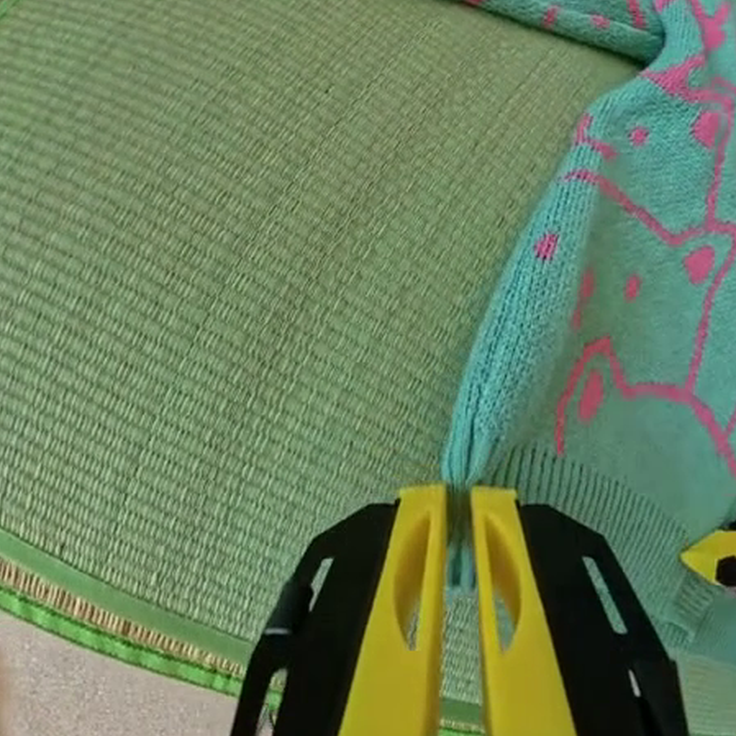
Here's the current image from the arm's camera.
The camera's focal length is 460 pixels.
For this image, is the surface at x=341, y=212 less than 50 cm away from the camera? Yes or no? Yes
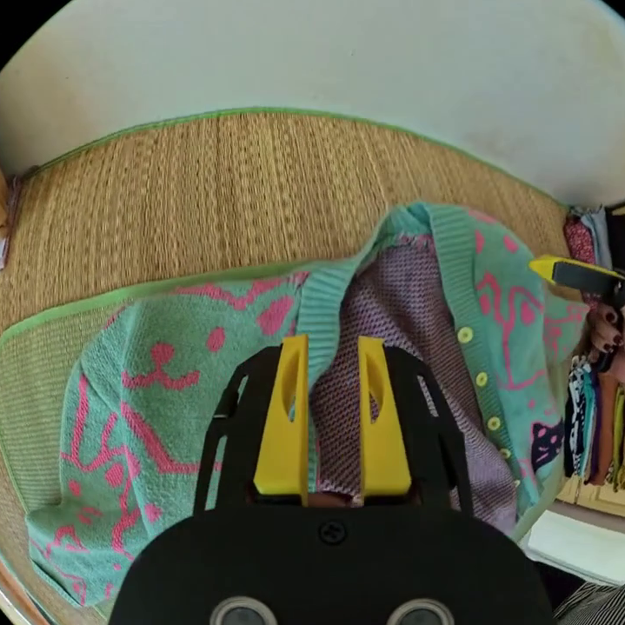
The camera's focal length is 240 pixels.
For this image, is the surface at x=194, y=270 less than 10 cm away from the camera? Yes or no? No
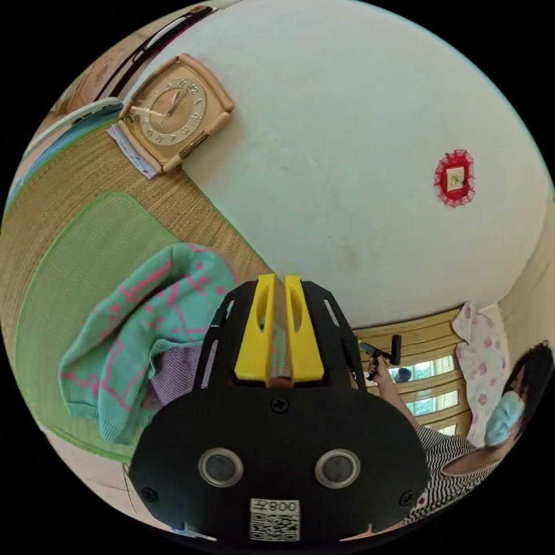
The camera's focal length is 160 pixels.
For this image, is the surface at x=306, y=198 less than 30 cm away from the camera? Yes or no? No
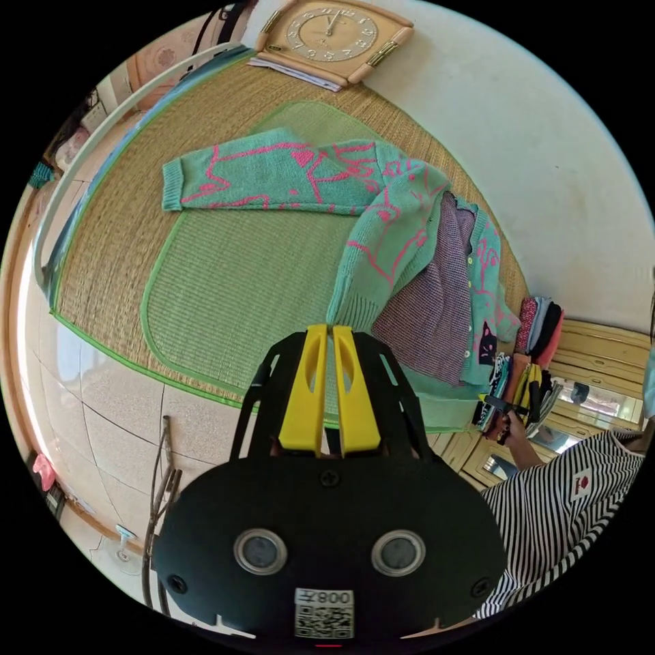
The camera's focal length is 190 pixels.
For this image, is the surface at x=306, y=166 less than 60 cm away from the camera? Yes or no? Yes
